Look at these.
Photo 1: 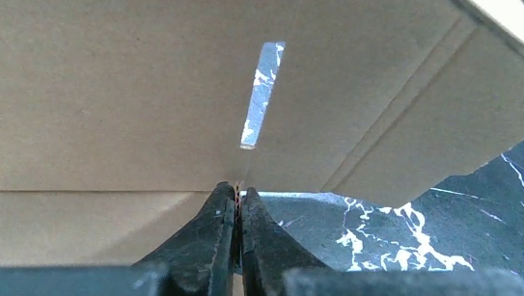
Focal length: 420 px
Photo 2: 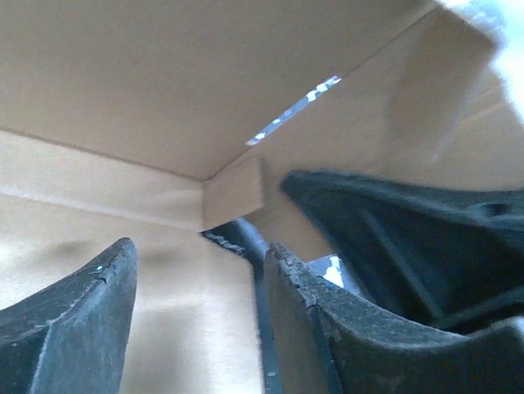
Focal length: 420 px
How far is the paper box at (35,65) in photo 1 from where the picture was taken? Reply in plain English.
I'd estimate 8.3cm.
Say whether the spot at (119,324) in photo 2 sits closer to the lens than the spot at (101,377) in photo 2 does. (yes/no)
no
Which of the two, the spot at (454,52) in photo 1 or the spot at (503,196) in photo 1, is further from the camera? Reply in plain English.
Farther: the spot at (503,196) in photo 1
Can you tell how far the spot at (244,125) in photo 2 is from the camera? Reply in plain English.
Depth: 18.2cm.
